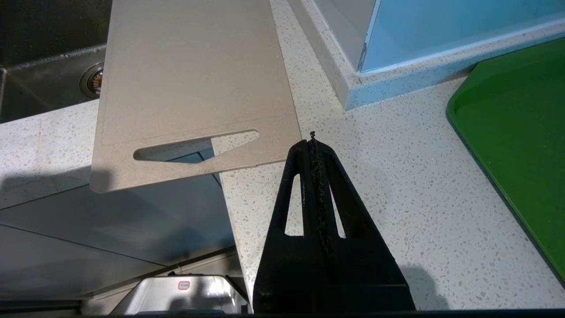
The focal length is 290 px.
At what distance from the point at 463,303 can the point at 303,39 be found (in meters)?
0.357

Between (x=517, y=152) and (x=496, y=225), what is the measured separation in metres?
0.097

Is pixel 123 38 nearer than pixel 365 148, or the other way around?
pixel 365 148

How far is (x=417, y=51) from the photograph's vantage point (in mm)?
314

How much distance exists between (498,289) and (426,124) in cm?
18.2

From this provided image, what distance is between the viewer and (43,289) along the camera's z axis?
78.1cm

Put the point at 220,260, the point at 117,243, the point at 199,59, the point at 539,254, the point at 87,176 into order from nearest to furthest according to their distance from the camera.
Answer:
the point at 539,254 → the point at 87,176 → the point at 199,59 → the point at 117,243 → the point at 220,260

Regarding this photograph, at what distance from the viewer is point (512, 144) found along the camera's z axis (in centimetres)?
32.3

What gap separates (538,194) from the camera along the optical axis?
0.296m

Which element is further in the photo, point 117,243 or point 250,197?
point 117,243

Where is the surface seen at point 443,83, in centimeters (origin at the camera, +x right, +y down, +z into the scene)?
(20.6, -9.8, 36.1)

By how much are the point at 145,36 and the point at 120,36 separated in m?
0.038

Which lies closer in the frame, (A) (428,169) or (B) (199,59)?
(A) (428,169)

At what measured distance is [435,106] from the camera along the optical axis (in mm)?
347

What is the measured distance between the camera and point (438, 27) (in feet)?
0.948

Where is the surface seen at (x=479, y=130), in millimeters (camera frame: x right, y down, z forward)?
(233, -35, 333)

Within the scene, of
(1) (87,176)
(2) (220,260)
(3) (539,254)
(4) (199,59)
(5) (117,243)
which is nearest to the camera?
(3) (539,254)

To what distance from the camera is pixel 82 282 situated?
83.2 cm

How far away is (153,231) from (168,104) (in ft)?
1.161

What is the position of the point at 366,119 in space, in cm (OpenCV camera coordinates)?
(10.1, -5.0, 34.3)

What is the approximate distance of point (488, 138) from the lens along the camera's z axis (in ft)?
1.076

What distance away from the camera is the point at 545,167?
0.309 metres

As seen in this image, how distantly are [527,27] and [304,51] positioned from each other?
0.270 meters
